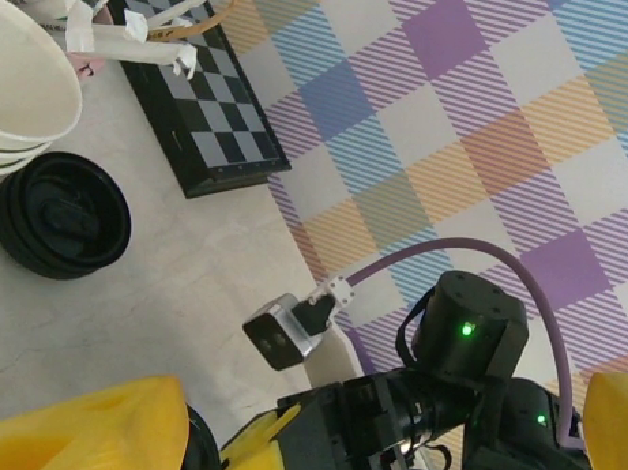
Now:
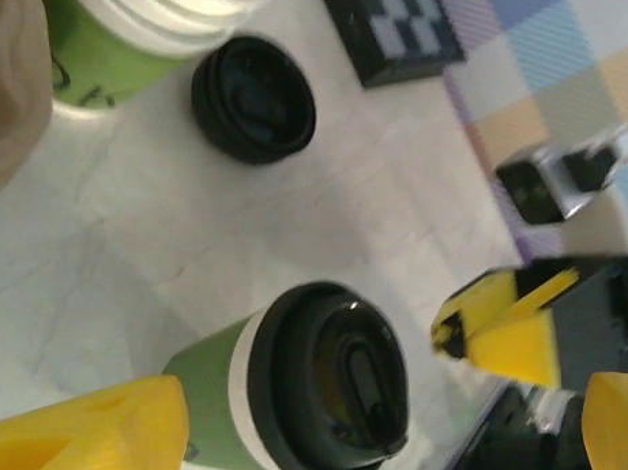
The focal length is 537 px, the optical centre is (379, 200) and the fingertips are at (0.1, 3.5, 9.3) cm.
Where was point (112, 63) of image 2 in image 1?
out of view
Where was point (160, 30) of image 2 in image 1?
out of view
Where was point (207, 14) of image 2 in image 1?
[3, 149]
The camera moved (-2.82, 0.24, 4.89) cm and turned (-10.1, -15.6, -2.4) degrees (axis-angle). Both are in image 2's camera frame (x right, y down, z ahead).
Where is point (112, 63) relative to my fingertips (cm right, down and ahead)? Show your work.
Same point in image 1: out of view, so can't triangulate
Estimated depth: about 25.2 cm
Right of the camera = (x - centre x) * depth / focal length = (112 - 379) * 25.2 / 537 = -12.5 cm
Down from the camera = (y - centre y) * depth / focal length = (63 - 200) * 25.2 / 537 = -6.4 cm
Offset = (right, down, depth) - fingertips = (-12.5, -6.4, 25.2) - (0.1, 3.5, 9.3) = (-12.6, -9.9, 15.9) cm
Would the fingertips close on that exact spot? no
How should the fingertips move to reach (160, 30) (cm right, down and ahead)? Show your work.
Same point in image 1: out of view, so can't triangulate
Estimated depth: about 23.0 cm
Right of the camera = (x - centre x) * depth / focal length = (160 - 379) * 23.0 / 537 = -9.4 cm
Down from the camera = (y - centre y) * depth / focal length = (30 - 200) * 23.0 / 537 = -7.3 cm
Offset = (right, down, depth) - fingertips = (-9.4, -7.3, 23.0) - (0.1, 3.5, 9.3) = (-9.5, -10.8, 13.7) cm
Would the fingertips close on that exact spot? no
